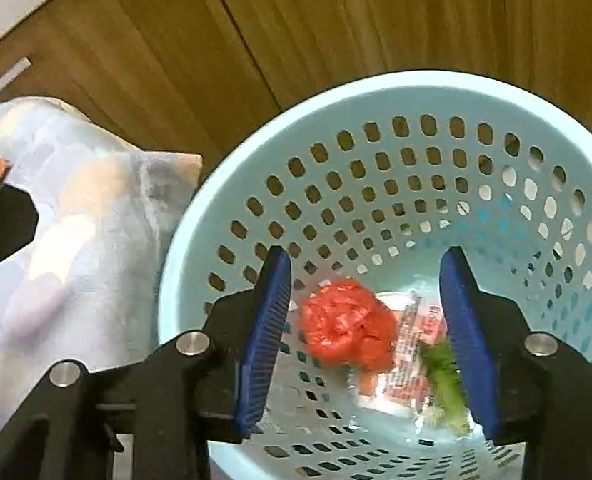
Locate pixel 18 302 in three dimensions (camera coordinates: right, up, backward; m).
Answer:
(-0.173, -0.047, -0.233)

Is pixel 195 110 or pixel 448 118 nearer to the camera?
pixel 448 118

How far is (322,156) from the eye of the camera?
0.322 m

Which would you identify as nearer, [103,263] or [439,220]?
[103,263]

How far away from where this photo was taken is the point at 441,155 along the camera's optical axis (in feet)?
1.011

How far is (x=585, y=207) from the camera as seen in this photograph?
210mm

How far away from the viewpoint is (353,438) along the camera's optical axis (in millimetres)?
334

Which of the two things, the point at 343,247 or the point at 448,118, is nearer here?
the point at 448,118

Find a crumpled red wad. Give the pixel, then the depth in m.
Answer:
[344, 325], 0.363 m

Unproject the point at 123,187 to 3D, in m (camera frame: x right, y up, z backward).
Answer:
(-0.112, 0.030, -0.267)

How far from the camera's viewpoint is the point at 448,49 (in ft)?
1.978

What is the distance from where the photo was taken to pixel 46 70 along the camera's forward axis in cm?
43.4

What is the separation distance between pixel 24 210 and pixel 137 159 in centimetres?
17.8

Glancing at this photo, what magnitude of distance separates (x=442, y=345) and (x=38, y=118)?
41.2 centimetres

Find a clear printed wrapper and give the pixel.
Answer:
[410,368]

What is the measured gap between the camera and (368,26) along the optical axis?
53.4 cm

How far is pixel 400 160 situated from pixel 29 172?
29.2 cm

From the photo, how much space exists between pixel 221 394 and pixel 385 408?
0.329 meters

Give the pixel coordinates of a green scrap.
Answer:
(445,381)

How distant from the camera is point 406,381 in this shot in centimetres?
37.2
